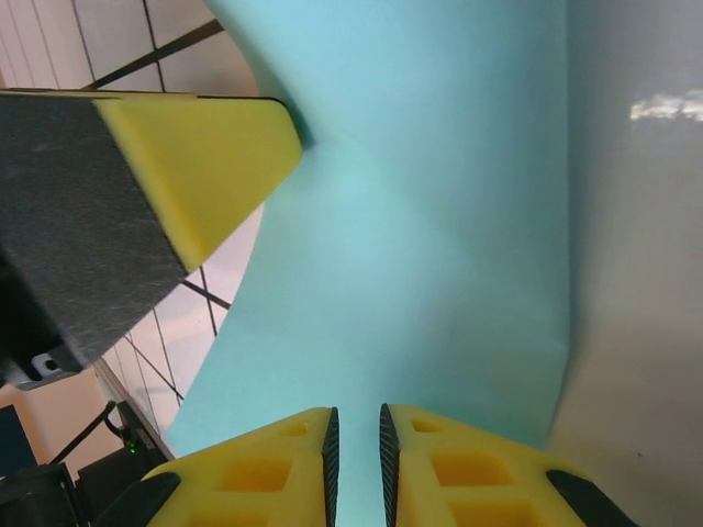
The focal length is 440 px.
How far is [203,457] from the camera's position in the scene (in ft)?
0.224

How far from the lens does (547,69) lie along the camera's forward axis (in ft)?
0.207

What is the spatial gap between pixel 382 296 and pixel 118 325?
0.059 m

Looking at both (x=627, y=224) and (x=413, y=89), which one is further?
(x=413, y=89)

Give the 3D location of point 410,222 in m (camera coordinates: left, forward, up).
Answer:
(-0.013, 0.092, 0.010)

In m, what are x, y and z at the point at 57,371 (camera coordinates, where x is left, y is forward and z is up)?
(0.067, 0.098, -0.024)

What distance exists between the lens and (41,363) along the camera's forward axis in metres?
0.097

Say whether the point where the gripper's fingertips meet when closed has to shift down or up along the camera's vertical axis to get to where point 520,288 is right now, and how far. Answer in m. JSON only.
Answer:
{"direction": "up", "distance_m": 0.031}

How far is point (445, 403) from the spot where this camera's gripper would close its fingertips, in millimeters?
21

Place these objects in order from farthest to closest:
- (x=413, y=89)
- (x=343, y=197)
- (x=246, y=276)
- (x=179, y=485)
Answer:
(x=246, y=276) → (x=343, y=197) → (x=413, y=89) → (x=179, y=485)

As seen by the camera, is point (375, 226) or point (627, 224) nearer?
point (627, 224)

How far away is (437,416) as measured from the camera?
0.267 feet

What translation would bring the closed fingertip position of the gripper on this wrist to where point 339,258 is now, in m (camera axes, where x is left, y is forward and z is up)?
(0.005, 0.022, 0.037)

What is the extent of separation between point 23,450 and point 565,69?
838 mm

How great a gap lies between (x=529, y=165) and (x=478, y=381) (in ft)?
0.150

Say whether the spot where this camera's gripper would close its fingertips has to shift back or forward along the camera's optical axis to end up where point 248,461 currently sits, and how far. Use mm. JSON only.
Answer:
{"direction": "back", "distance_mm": 23}

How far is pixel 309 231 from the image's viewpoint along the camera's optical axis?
12.2cm

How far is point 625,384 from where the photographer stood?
6.8cm

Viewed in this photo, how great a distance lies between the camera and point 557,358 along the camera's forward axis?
7.5cm

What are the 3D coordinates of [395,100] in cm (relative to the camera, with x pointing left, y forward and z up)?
(-0.9, 8.6, 3.3)

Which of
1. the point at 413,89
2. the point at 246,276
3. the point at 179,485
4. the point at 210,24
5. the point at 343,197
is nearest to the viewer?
the point at 179,485

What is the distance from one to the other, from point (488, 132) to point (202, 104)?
5.4 cm

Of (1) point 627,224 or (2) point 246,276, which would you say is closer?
(1) point 627,224

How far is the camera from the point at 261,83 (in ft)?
0.386

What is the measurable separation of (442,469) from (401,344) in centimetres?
3.9

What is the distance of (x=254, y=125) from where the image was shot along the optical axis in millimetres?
92
